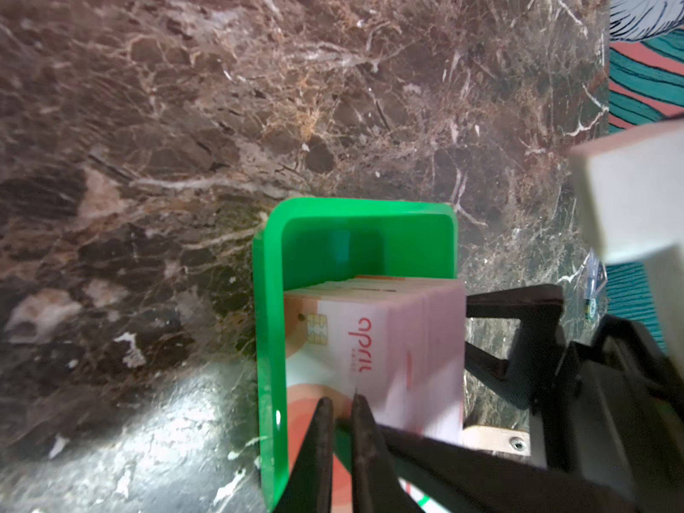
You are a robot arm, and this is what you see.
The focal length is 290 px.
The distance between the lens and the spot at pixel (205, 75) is 10.5 cm.
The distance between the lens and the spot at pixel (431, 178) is 18.5 cm.
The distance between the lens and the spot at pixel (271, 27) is 11.7 cm.
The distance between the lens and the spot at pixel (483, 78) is 21.2 cm.
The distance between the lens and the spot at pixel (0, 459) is 8.2 cm.
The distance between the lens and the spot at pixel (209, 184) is 10.9 cm.
